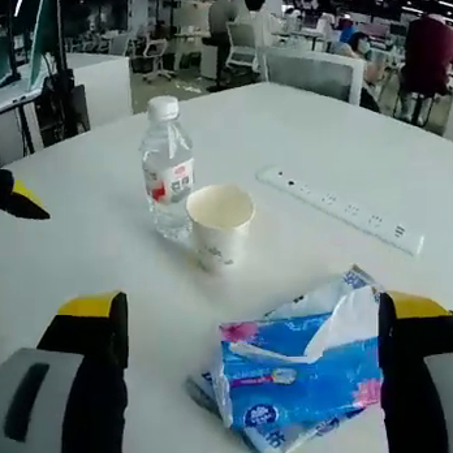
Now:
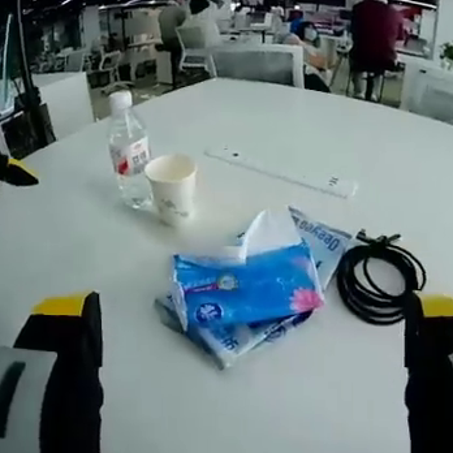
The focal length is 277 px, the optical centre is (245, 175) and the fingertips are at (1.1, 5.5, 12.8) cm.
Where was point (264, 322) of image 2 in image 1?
[321, 420]
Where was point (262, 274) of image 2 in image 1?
[325, 366]
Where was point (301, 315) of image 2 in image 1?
[361, 409]
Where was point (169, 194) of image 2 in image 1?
[216, 242]
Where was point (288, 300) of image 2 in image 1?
[351, 396]
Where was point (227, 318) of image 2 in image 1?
[281, 421]
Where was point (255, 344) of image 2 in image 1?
[305, 440]
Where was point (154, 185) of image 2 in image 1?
[196, 225]
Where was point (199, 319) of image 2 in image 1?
[248, 423]
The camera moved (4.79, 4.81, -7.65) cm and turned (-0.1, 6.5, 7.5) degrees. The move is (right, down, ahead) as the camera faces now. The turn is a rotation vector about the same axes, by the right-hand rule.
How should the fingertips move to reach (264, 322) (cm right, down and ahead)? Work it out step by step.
In image 1: (321, 420)
Lens distortion: too large to triangulate
Depth ~ 24.1 cm
Right of the camera ~ 1.9 cm
Down from the camera ~ 14.3 cm
From the fingertips = (right, down, depth) - fingertips = (1.9, 14.3, 24.1) - (1.1, 5.5, 12.8) = (0.8, 8.8, 11.3) cm
Between the fingers? no
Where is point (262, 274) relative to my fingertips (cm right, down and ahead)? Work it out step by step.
In image 1: (325, 366)
Lens distortion: too large to triangulate
Depth ~ 25.3 cm
Right of the camera ~ 1.6 cm
Down from the camera ~ 9.5 cm
From the fingertips = (right, down, depth) - fingertips = (1.6, 9.5, 25.3) - (1.1, 5.5, 12.8) = (0.5, 4.0, 12.5) cm
Between the fingers? no
